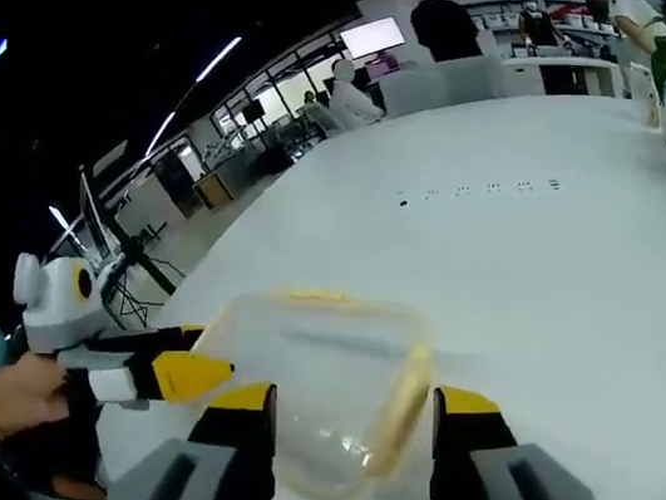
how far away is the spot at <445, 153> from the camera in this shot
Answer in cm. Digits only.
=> 42.9
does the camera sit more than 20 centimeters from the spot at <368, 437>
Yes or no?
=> no
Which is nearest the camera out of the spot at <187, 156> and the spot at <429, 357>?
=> spot at <429, 357>
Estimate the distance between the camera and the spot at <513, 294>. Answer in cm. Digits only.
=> 17.4
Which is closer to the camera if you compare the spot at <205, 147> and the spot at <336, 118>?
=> spot at <336, 118>
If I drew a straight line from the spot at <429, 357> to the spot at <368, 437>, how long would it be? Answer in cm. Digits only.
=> 7.4
